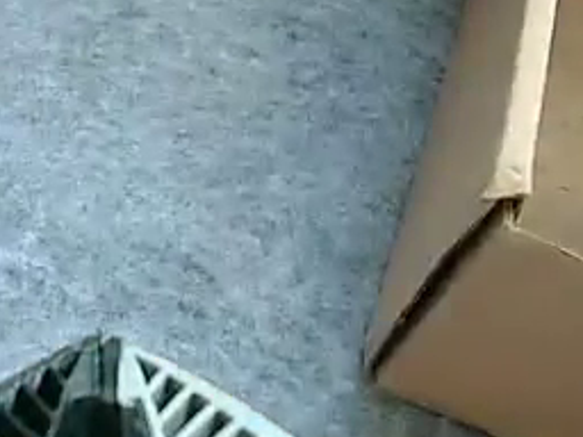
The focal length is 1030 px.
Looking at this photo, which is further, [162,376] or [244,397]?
[244,397]

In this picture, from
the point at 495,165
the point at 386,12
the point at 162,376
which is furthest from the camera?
the point at 386,12

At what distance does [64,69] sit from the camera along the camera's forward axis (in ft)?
0.75

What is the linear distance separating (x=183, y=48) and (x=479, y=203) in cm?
9.9

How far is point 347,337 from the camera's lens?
217mm

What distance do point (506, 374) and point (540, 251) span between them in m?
0.03

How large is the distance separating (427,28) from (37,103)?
0.368ft

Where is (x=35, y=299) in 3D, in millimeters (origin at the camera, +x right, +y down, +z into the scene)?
(-49, 16, 196)

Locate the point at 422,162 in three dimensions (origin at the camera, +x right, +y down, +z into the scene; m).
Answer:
(0.030, -0.013, 0.248)

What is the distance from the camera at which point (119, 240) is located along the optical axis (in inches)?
8.25

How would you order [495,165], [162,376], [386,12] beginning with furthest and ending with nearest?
1. [386,12]
2. [495,165]
3. [162,376]

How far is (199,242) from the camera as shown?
0.22m

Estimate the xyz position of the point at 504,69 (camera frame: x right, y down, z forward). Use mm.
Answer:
(38, -27, 194)

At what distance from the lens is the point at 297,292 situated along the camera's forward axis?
219 millimetres

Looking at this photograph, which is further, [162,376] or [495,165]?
[495,165]

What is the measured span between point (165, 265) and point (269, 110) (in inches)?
2.09

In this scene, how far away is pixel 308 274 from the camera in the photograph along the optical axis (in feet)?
0.73

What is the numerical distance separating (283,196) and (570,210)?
0.237ft

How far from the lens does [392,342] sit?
0.658 feet

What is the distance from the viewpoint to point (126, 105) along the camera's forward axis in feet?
0.75

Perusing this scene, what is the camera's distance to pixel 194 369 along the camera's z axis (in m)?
0.20

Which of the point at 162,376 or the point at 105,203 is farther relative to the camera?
the point at 105,203

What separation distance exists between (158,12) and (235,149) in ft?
0.14
